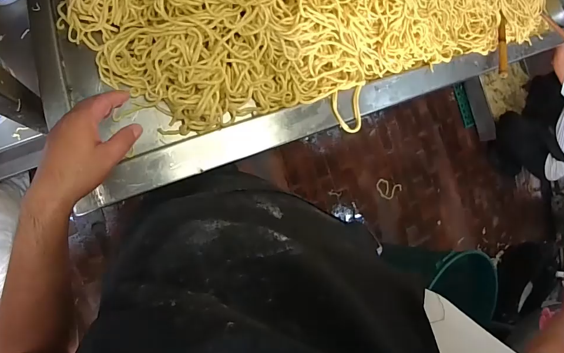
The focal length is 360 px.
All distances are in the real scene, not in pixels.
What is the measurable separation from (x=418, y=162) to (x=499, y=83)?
28.14 inches

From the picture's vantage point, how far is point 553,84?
134.2 centimetres

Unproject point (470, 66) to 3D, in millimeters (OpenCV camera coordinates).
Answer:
(442, -246, 731)

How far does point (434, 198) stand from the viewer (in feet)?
5.568

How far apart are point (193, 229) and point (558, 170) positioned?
195.3 cm

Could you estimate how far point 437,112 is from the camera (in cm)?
169.8

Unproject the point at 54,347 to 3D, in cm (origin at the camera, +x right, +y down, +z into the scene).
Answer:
(-22.3, 17.7, 27.9)

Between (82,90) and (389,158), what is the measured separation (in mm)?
1381

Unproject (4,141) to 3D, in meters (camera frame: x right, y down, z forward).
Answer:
(-0.563, -0.057, 0.575)

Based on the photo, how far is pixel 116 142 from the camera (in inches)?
14.03

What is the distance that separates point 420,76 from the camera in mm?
667

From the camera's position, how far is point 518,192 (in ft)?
6.555

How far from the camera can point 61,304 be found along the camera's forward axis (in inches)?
11.69

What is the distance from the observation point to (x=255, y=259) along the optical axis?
0.280 m

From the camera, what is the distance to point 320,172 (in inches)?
57.89
